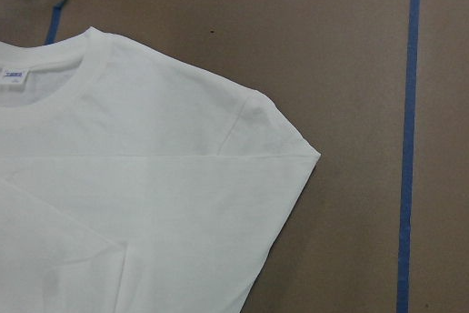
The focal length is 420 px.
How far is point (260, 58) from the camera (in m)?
0.448
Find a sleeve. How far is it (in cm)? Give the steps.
Pixel: (219, 207)
Endpoints: (146, 200), (265, 260)
Span in pixels = √((265 - 146)² + (260 - 200)²) = 133 px
True span ≈ 13.1 cm
Distance = focal length × true span / span in pixels = 420 × 13.1 / 133 = 41.4 cm
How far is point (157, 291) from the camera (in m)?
0.389
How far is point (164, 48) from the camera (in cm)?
46.0
